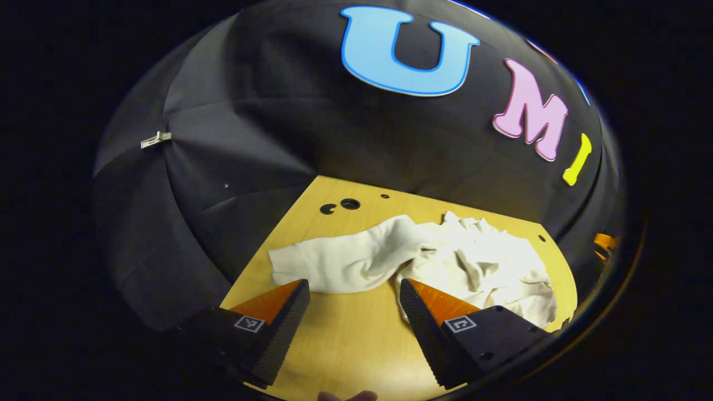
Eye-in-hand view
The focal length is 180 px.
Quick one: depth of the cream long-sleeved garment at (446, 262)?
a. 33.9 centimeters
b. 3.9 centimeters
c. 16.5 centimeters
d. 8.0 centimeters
a
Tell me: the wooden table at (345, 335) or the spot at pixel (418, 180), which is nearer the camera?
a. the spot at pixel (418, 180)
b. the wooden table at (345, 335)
b
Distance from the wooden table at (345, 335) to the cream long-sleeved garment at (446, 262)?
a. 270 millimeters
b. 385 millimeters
a
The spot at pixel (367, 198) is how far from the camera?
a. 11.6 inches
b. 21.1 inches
b
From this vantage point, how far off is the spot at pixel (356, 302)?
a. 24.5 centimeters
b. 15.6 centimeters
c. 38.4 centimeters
a
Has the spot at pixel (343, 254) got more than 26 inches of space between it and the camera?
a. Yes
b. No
b
